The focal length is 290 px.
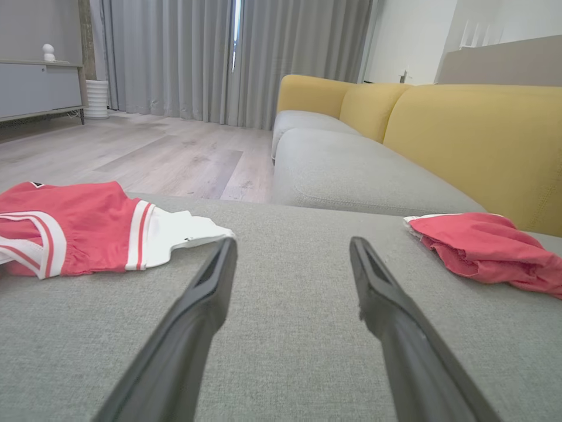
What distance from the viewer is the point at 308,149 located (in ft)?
3.437

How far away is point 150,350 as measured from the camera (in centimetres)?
6.0

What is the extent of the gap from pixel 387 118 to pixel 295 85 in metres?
1.346

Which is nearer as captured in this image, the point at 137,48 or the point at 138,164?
the point at 138,164

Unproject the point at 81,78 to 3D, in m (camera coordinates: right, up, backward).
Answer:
(-1.725, 1.142, -2.517)

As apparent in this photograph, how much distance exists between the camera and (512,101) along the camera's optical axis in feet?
2.595

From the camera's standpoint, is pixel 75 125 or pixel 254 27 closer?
pixel 75 125

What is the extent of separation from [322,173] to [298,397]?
654 millimetres

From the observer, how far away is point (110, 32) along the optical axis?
10.779ft

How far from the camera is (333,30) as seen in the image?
130.70 inches

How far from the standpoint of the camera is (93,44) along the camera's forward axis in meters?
3.113

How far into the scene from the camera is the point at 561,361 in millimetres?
227

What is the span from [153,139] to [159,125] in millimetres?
646

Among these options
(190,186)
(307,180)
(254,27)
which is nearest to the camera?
(307,180)

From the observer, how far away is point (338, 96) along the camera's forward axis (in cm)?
271.9

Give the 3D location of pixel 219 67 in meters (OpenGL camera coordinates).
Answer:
(-0.718, 1.689, -3.453)

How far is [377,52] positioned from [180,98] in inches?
91.21
